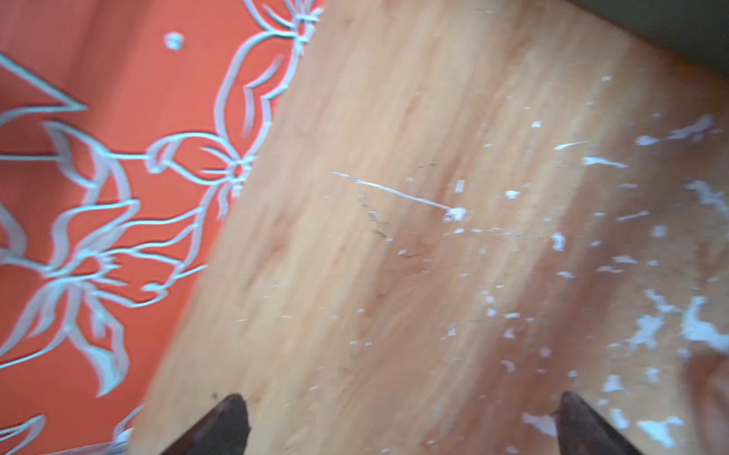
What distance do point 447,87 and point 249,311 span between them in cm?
33.4

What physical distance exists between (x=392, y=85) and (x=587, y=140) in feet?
0.651

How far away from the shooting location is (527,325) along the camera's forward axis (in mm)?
188

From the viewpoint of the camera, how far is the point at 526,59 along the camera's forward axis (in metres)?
0.230

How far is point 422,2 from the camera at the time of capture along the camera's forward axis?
32.7 centimetres

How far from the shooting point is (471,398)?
203mm

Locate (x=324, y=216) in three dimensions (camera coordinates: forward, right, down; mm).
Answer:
(354, -42, -11)

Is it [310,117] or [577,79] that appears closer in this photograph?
[577,79]

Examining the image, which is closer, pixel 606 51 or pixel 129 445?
pixel 606 51

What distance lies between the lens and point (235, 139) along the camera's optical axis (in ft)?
1.683

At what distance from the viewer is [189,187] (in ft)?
1.655

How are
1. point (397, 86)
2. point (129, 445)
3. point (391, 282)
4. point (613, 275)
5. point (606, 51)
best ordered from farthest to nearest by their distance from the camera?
1. point (129, 445)
2. point (397, 86)
3. point (391, 282)
4. point (606, 51)
5. point (613, 275)

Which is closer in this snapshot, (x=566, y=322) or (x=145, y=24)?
(x=566, y=322)

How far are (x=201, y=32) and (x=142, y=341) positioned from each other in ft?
1.480

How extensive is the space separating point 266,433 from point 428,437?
0.196 metres

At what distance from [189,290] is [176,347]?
0.085 m

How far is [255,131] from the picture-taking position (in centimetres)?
52.6

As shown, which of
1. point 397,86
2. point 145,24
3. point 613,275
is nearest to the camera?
point 613,275

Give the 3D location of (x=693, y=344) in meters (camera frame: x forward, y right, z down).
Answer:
(0.135, 0.158, 0.053)

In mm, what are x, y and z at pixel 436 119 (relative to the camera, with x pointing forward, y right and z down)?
(277, 66, -90)

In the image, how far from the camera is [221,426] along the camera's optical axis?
8.6 cm

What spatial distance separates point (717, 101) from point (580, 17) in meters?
0.105

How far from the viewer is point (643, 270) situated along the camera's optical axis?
0.506ft
